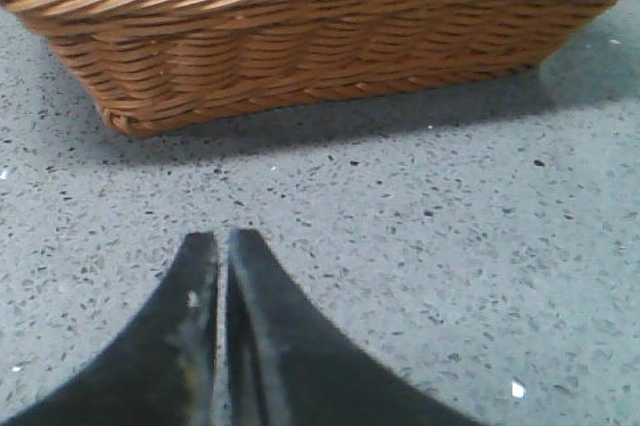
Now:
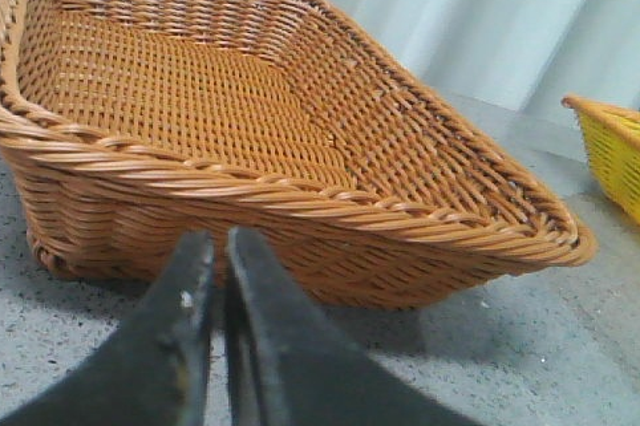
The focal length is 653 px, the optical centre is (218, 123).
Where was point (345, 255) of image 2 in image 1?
[429, 25]
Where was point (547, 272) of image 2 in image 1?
out of view
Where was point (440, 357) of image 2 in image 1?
[570, 107]
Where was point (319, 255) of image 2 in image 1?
[399, 34]
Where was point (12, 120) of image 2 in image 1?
out of view
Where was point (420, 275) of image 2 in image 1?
[523, 22]
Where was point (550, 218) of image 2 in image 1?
out of view
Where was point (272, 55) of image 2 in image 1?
out of view
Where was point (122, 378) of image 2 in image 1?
on the gripper
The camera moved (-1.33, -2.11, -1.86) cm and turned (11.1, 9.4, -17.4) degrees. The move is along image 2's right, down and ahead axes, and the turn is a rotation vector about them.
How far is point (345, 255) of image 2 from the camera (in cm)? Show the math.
Same point in image 1: (429, 25)
Lens distortion: small
Corrected for the turn = (429, 25) rotated by (-11.1, -9.4, 17.4) degrees = (317, 201)
Disparity in y = 201 - 255 = -54 px
Pixels from centre = 201 - 123 = 78 px
Depth = (focal length * move down - pixels from centre * move ahead) / disparity = (653 * (-2.11) - 78 * (-1.86)) / (-54) = (-1377.83 - (-145.08)) / (-54) = -1232.75 / (-54) = 22.8 cm
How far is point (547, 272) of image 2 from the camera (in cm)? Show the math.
Same point in image 1: out of view, so can't triangulate
Estimated depth ≈ 36.8 cm
